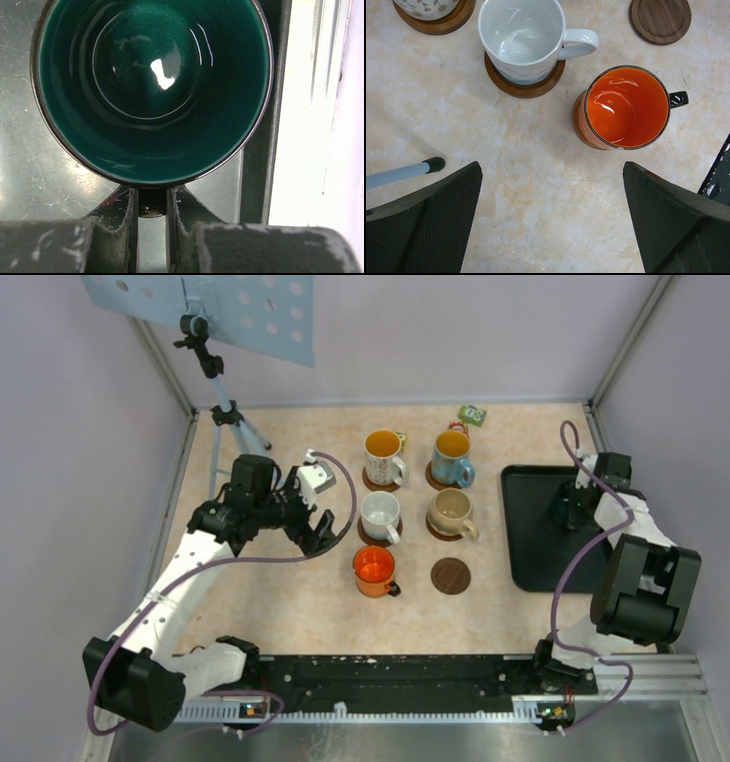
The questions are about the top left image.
When the dark green mug seen at (x=151, y=85) and the point at (x=220, y=177) are compared by distance to the camera, the closer is the dark green mug seen at (x=151, y=85).
From the camera's viewpoint, the closer of the point at (x=44, y=184) and the point at (x=16, y=44) is the point at (x=16, y=44).
The scene depth at the point at (x=163, y=75) is 0.15m.
The camera is separated from the point at (x=173, y=113) by 0.15m.
Looking through the camera, the point at (x=97, y=71) is about 0.14m away.
Judging by eye, the point at (x=47, y=135) is 0.17m from the camera.
From the dark green mug seen at (x=151, y=85) to the point at (x=163, y=75) it is 0.01m.
